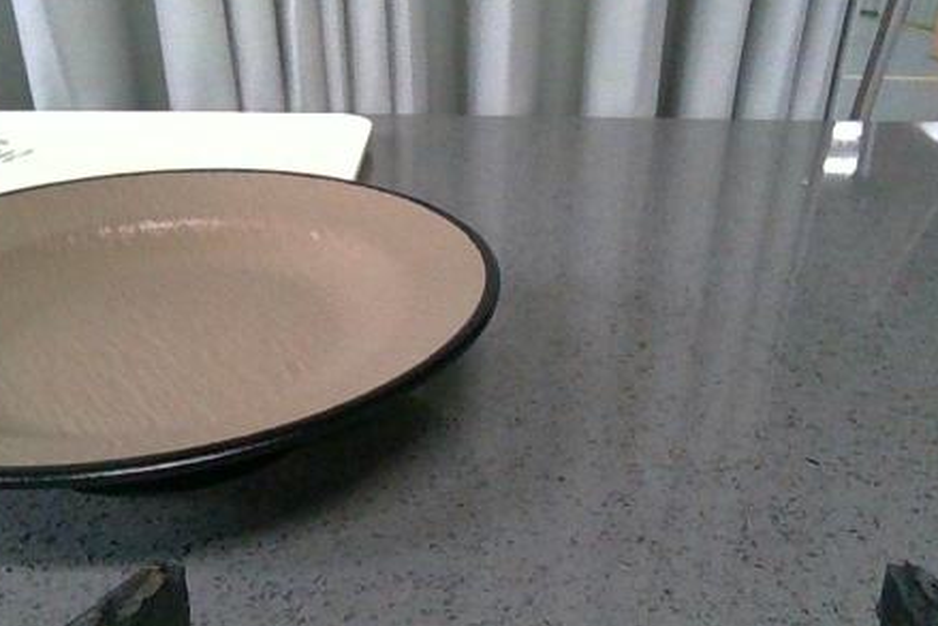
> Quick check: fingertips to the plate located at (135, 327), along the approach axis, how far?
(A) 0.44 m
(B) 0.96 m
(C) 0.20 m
C
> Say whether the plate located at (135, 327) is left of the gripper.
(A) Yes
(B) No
A
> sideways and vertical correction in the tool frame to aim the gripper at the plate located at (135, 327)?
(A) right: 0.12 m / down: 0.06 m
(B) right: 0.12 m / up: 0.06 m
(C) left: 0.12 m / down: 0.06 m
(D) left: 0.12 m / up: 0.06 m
C
